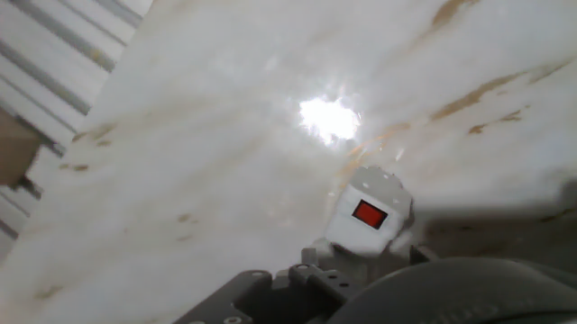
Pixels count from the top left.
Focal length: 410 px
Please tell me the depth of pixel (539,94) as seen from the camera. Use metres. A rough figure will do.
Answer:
0.31 m.
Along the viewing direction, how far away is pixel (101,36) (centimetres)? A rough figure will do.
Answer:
37 cm.
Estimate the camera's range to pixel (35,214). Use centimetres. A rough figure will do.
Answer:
38 cm.
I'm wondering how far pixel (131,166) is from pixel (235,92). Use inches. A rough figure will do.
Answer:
5 in.
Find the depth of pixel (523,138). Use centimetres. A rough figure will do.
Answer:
31 cm.
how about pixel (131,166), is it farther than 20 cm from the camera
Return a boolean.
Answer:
True
